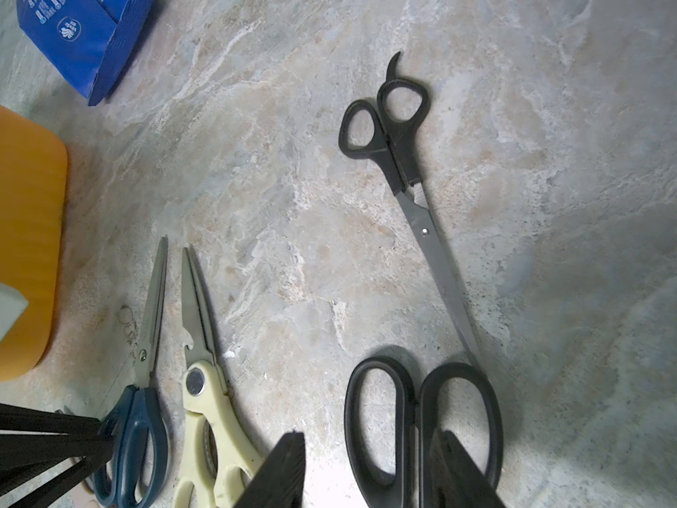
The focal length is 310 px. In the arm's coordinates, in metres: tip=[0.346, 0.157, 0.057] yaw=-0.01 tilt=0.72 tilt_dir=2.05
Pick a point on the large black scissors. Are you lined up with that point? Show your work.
Large black scissors: at (413, 410)
Where the gripper would land if it went straight down: (403, 409)
Gap right in the picture ≈ 0.004 m
Gap up in the picture ≈ -0.001 m
Picture right, in the arm's axes = (cos(yaw), sin(yaw)) = (cos(-0.01), sin(-0.01)) = (1.000, -0.010)
Picture up, in the arm's axes = (-sin(yaw), cos(yaw)) = (0.010, 1.000)
Move = gap right × picture right + gap up × picture up = 0.004 × (1.000, -0.010) + (-0.001) × (0.010, 1.000) = (0.004, -0.001) m
New position = tip + move = (0.346, 0.157) + (0.004, -0.001) = (0.350, 0.156) m
Distance to move = √(0.004² + (-0.001)²) = 0.004 m
Lined up (within 0.02 m)? 0.004 < 0.02, so yes
